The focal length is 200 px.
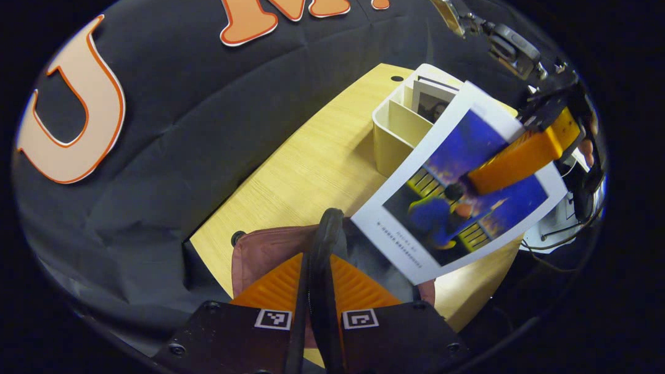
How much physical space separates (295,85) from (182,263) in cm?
69.9

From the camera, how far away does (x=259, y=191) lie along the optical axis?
579 mm

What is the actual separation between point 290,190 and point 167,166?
344 mm

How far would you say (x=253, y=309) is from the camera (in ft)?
0.215

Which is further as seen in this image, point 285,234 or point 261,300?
point 285,234

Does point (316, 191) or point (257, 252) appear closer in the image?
point (257, 252)

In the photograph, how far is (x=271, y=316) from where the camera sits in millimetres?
63

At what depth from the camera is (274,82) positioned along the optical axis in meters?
0.403

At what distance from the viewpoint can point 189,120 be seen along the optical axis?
295mm

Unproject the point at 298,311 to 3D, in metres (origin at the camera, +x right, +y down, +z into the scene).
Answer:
(-0.013, 0.065, 0.073)

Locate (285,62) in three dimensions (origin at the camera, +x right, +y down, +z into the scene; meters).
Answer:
(-0.102, -0.339, 0.374)

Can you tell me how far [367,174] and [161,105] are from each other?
1.724 ft

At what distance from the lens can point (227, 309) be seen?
6.1cm

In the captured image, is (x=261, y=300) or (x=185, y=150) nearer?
(x=261, y=300)

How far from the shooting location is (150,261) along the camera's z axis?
0.349 m

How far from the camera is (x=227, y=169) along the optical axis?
0.480 m

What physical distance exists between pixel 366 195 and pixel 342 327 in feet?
1.510
